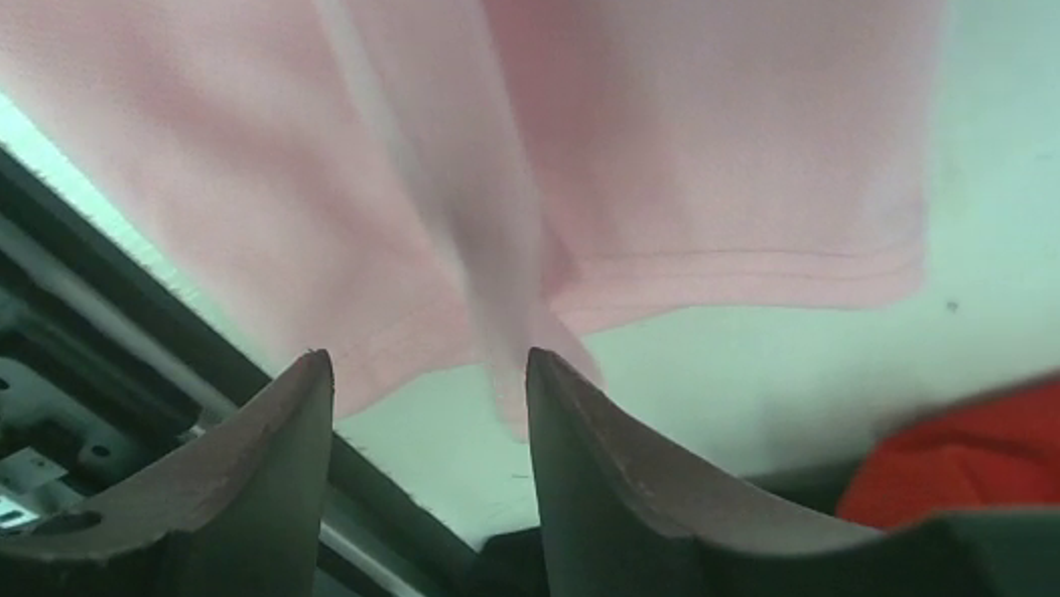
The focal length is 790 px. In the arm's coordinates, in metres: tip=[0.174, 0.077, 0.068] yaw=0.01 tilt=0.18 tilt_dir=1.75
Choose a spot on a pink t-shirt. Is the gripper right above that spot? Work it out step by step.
Pink t-shirt: at (446, 67)
Going straight down, the gripper lands at: (435, 206)
Offset right in the picture ≈ 0.002 m
Offset up in the picture ≈ 0.036 m
Picture right, in the arm's axes = (cos(yaw), sin(yaw)) = (cos(0.01), sin(0.01)) = (1.000, 0.010)
Picture up, in the arm's axes = (-sin(yaw), cos(yaw)) = (-0.010, 1.000)
Move = offset right × picture right + offset up × picture up = 0.002 × (1.000, 0.010) + 0.036 × (-0.010, 1.000) = (0.002, 0.036) m
Target = tip + move = (0.174, 0.077) + (0.002, 0.036) = (0.176, 0.113) m
Distance to move = √(0.002² + 0.036²) = 0.036 m
Lined up (within 0.02 m)? 0.036 ≥ 0.02, so no
